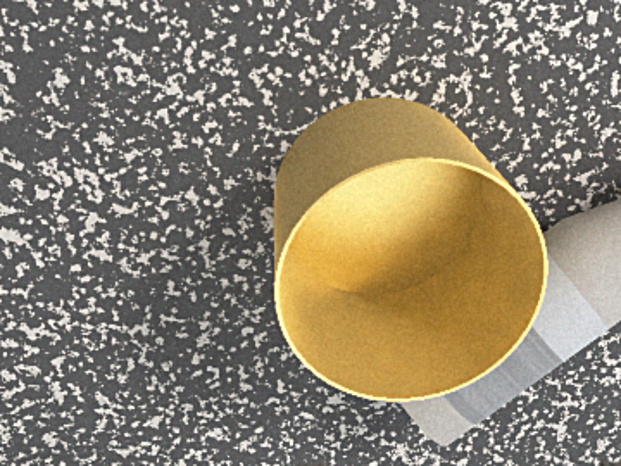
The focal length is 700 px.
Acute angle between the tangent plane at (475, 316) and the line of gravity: 0 deg
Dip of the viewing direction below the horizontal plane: 65 deg
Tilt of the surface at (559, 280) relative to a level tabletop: 47 deg
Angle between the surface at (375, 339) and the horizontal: 90 deg
